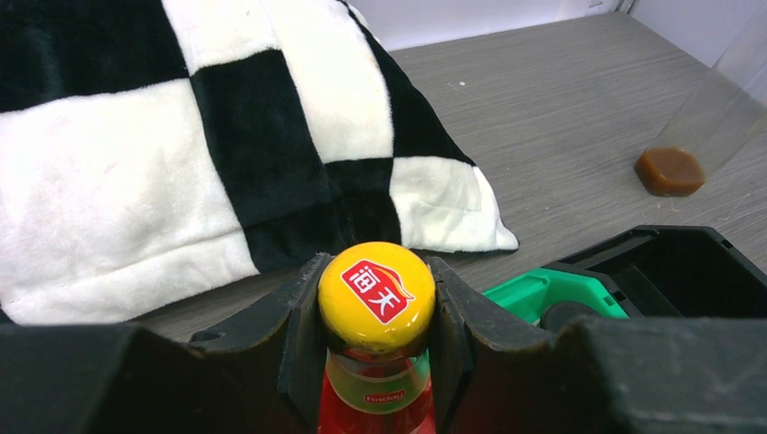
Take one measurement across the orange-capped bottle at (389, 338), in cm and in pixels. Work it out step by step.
True size: about 2.6 cm
Edges: (329, 338), (425, 338)
Apparent size = 425 - 329 = 96 px
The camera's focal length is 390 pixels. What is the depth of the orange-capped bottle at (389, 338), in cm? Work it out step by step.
Distance from the camera = focal length * true size / apparent size = 390 * 2.6 / 96 = 10.6 cm
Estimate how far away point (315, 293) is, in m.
0.109
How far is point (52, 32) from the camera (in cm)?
21.9
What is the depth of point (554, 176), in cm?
44.1
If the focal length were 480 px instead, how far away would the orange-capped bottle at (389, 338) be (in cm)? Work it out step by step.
Distance from the camera = focal length * true size / apparent size = 480 * 2.6 / 96 = 13.0 cm
